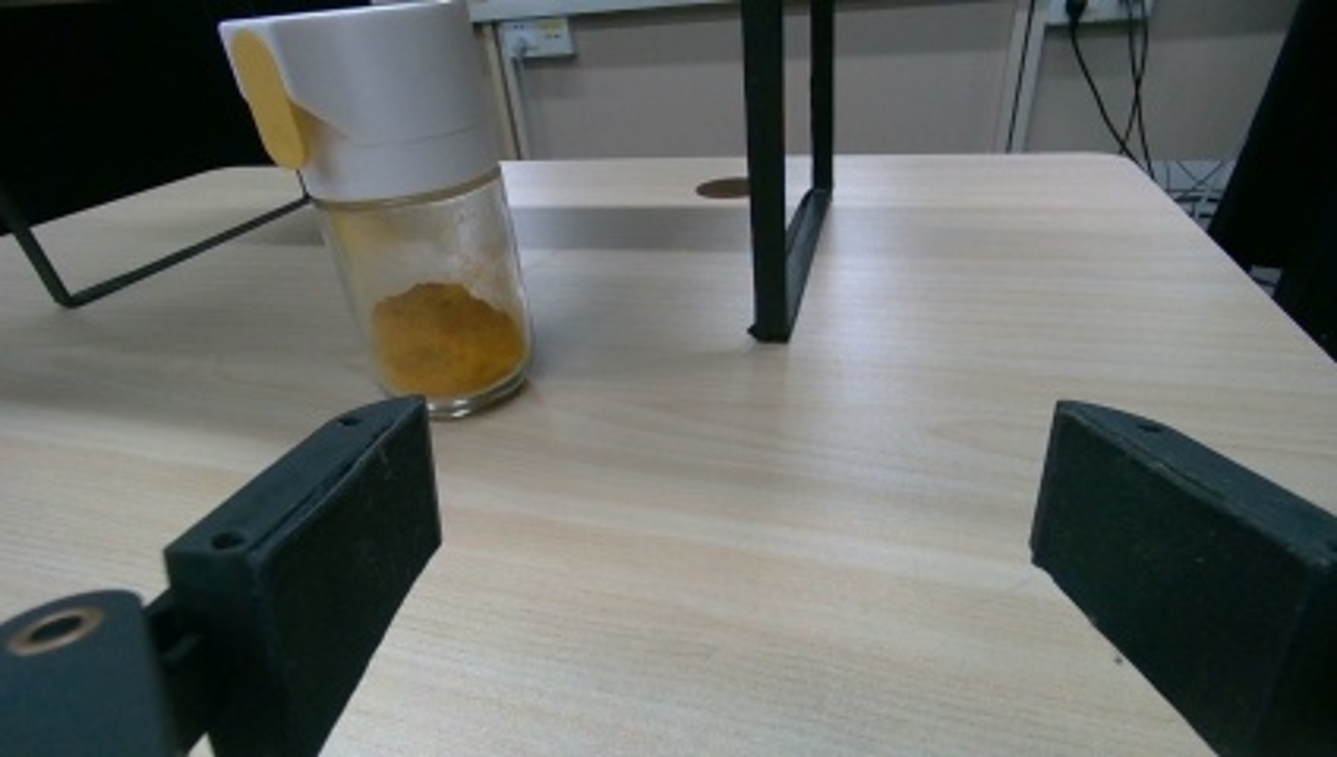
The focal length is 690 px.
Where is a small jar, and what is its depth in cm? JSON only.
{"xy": [424, 247], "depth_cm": 26.4}
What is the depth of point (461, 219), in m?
0.267
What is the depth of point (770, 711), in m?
0.168
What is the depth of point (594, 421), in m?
0.284
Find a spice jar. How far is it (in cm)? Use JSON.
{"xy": [361, 77], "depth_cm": 23.1}
